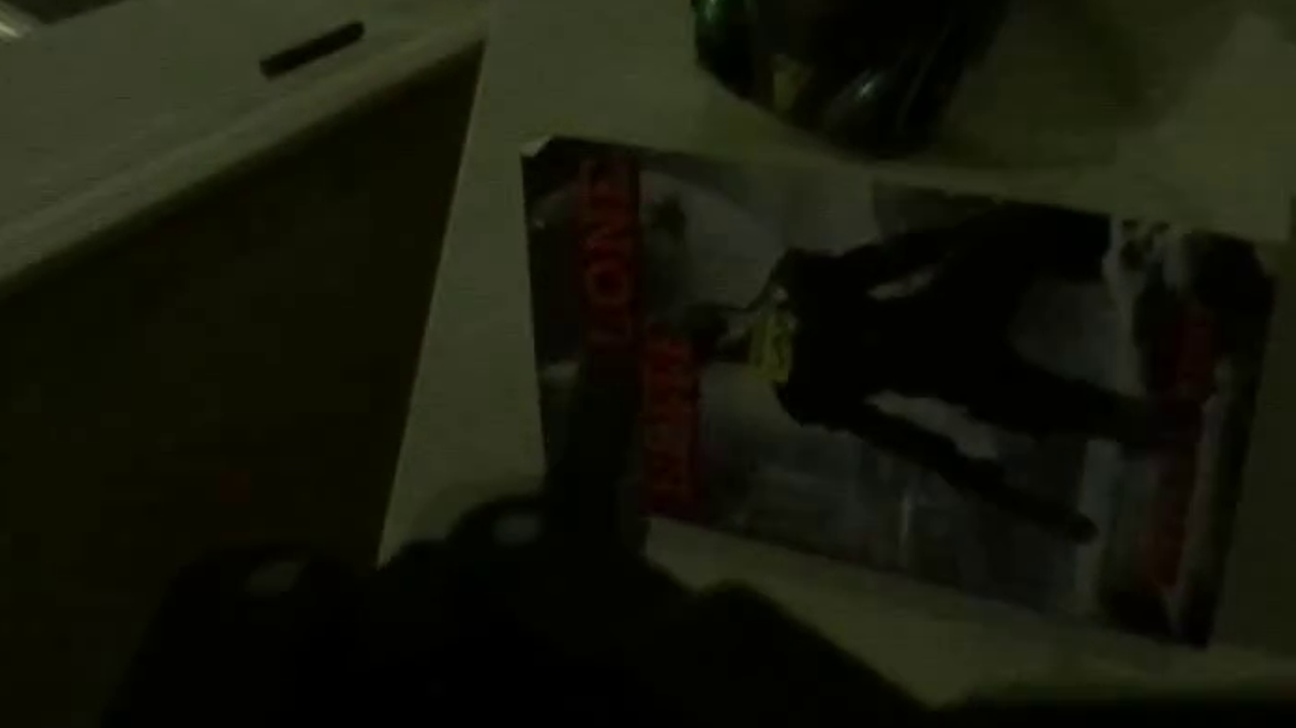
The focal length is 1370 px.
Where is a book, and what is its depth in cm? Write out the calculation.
Location: (902, 379)
Edges: (535, 315), (1246, 445)
Size in pixels = √((1246 - 535)² + (445 - 315)²) = 723 px
Actual size ≈ 17.0 cm
Distance from the camera = focal length · actual size / size in pixels = 1370 · 17.0 / 723 = 32.2 cm
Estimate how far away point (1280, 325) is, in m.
0.312
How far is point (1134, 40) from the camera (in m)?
0.299
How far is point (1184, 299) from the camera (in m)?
0.285
